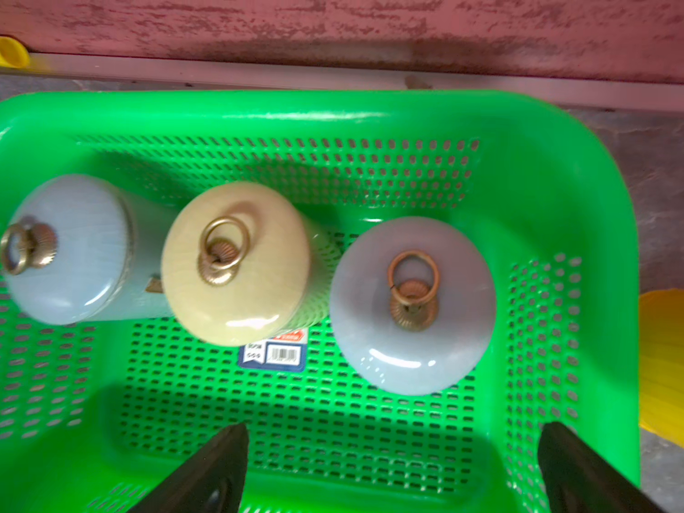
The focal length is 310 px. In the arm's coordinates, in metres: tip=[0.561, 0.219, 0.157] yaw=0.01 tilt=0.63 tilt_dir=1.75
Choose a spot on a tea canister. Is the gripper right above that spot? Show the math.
Tea canister: pixel (81, 242)
Going straight down, the gripper lands at: (401, 402)
Error right in the picture ≈ -0.167 m
Error up in the picture ≈ 0.071 m
Picture right, in the arm's axes = (cos(yaw), sin(yaw)) = (cos(0.01), sin(0.01)) = (1.000, 0.010)
Picture up, in the arm's axes = (-sin(yaw), cos(yaw)) = (-0.010, 1.000)
Move = error right · picture right + error up · picture up = -0.167 · (1.000, 0.010) + 0.071 · (-0.010, 1.000) = (-0.168, 0.069) m
Goal = tip + move = (0.561, 0.219) + (-0.168, 0.069) = (0.393, 0.288) m
Length of the move = √((-0.168)² + 0.069²) = 0.182 m
Lined up (within 0.02 m)? 0.182 ≥ 0.02, so no
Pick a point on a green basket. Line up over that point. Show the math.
Green basket: pixel (87, 405)
Going straight down, the gripper lands at: (401, 402)
Error right in the picture ≈ -0.250 m
Error up in the picture ≈ -0.028 m
Picture right, in the arm's axes = (cos(yaw), sin(yaw)) = (cos(0.01), sin(0.01)) = (1.000, 0.010)
Picture up, in the arm's axes = (-sin(yaw), cos(yaw)) = (-0.010, 1.000)
Move = error right · picture right + error up · picture up = -0.250 · (1.000, 0.010) + (-0.028) · (-0.010, 1.000) = (-0.250, -0.030) m
Goal = tip + move = (0.561, 0.219) + (-0.250, -0.030) = (0.311, 0.189) m
Length of the move = √((-0.250)² + (-0.030)²) = 0.252 m
Lined up before moving (within 0.02 m)? 0.252 ≥ 0.02, so no
